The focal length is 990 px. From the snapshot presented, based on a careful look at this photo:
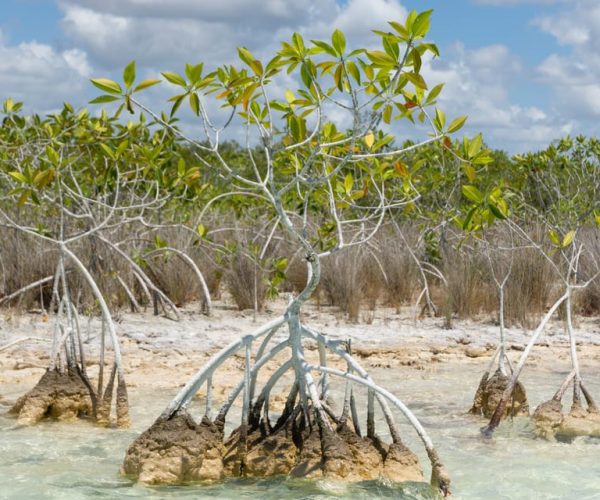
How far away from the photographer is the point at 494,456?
594 cm

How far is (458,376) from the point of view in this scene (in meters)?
8.61

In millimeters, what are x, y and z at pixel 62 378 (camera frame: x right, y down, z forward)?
(-1551, 839, 6496)

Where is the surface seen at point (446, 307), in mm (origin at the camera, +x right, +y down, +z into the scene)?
(1541, 605, 10461)

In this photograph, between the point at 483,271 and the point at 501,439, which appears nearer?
the point at 501,439

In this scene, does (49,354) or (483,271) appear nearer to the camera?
(49,354)

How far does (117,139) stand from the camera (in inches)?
336

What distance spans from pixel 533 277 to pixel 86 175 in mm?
4928

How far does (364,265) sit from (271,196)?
741 cm

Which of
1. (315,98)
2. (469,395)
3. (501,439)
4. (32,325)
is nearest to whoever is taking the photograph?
(315,98)

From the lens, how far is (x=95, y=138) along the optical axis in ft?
26.3

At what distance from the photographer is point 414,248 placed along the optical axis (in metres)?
12.4

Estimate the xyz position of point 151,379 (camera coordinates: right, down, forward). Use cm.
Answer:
(-120, 105, 803)

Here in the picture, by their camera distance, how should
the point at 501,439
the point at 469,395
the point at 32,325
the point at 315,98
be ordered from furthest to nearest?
the point at 32,325, the point at 469,395, the point at 501,439, the point at 315,98

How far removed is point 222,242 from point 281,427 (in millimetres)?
7526

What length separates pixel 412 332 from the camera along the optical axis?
10281mm

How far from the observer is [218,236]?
12500 millimetres

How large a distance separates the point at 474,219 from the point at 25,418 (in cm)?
311

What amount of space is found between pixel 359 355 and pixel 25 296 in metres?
3.54

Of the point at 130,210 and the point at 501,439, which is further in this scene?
the point at 130,210

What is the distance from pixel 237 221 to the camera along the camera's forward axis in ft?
38.9

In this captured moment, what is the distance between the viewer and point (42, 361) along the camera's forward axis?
8.42 metres

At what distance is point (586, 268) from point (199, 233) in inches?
202
